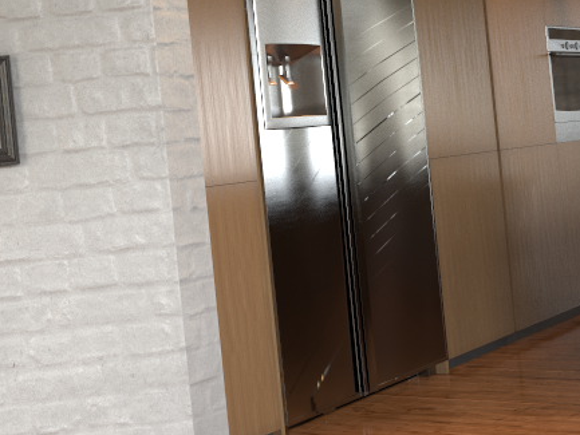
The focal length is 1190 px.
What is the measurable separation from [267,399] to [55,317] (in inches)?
69.1

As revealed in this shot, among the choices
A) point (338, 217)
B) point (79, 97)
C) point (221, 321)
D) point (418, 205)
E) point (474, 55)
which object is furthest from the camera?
point (474, 55)

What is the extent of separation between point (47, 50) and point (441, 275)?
344cm

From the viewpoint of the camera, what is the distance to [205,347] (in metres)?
3.87

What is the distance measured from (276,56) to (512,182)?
240 centimetres

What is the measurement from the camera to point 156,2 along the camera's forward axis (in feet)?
12.3

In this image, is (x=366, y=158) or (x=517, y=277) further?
(x=517, y=277)

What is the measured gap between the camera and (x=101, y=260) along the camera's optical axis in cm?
375

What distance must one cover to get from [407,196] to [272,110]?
105 centimetres

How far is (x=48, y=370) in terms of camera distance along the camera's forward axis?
375 centimetres

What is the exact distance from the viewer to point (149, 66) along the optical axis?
3.74 metres

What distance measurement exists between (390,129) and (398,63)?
0.38 m

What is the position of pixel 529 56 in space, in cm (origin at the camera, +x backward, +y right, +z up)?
(-773, 156, 105)

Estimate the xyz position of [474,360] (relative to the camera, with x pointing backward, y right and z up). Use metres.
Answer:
(-6.93, 1.07, -0.82)

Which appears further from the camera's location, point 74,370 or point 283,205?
point 283,205

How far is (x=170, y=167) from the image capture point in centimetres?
377

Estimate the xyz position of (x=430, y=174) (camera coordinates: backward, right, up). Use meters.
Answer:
(-6.56, 0.77, 0.24)

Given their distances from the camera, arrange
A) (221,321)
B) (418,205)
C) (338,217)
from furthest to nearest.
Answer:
(418,205), (338,217), (221,321)

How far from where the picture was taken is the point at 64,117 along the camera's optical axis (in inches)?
146

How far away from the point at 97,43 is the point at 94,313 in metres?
0.85

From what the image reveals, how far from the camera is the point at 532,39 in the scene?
25.5ft

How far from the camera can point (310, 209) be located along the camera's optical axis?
5.61 m

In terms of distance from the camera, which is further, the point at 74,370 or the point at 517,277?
the point at 517,277
